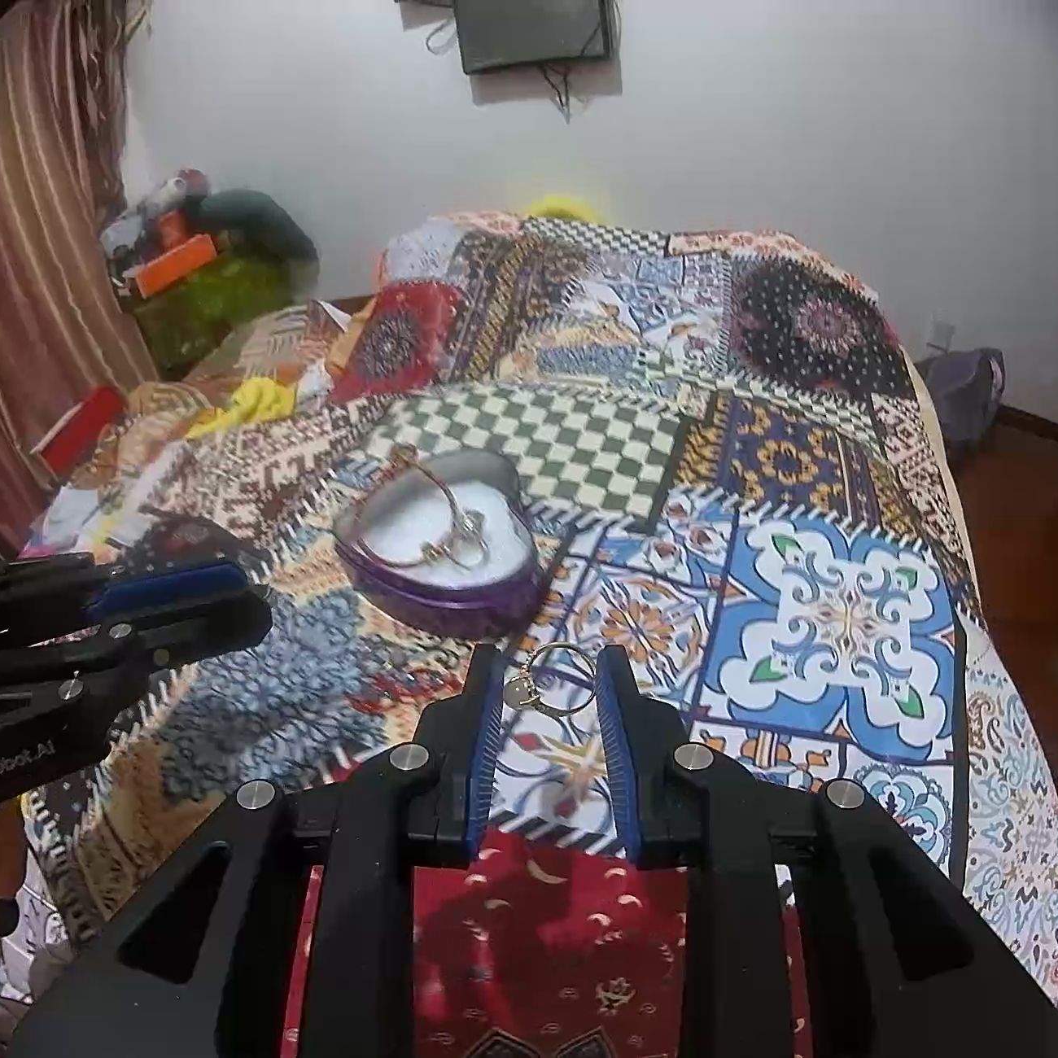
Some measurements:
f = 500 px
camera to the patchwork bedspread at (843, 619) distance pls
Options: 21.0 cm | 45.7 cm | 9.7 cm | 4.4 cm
21.0 cm

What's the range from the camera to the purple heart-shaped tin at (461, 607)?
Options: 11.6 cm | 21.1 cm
21.1 cm

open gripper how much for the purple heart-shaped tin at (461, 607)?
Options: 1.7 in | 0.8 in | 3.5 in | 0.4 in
3.5 in

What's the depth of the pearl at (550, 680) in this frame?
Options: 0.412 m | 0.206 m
0.206 m

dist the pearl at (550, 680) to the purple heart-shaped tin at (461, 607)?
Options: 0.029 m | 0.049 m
0.049 m

